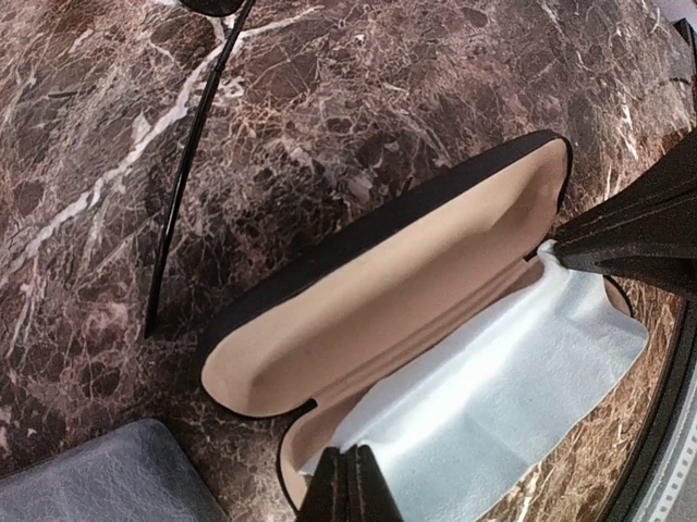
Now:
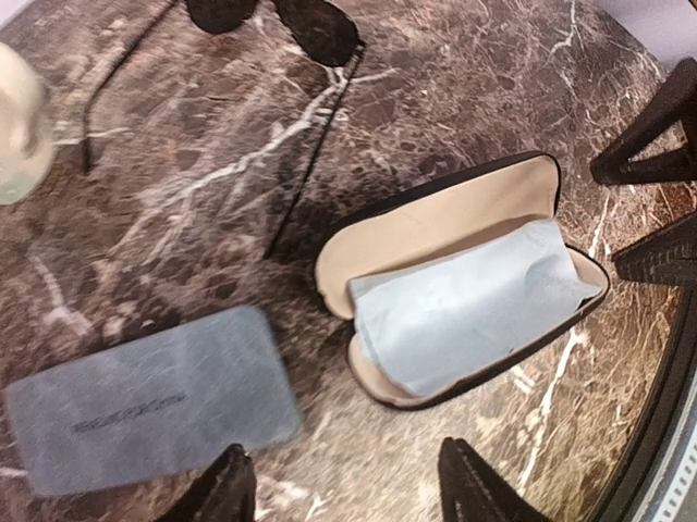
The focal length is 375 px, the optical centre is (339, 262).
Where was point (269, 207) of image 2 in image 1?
[138, 255]
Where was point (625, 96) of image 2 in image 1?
[617, 33]
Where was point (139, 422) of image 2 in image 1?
out of view
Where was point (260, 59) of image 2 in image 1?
[119, 22]
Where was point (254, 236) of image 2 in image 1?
[125, 304]
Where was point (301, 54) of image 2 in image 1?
[174, 5]
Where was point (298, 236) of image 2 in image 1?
[187, 295]
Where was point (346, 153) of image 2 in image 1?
[245, 150]
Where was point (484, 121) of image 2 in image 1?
[449, 74]
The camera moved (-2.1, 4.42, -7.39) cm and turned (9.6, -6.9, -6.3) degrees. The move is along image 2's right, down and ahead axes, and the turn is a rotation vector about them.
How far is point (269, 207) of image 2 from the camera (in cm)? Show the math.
In image 1: (138, 255)
Lens distortion: too large to triangulate
Depth by eye ≈ 21.2 cm
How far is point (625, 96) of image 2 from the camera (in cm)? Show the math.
In image 1: (617, 33)
Lens distortion: too large to triangulate
Depth by eye ≈ 28.3 cm
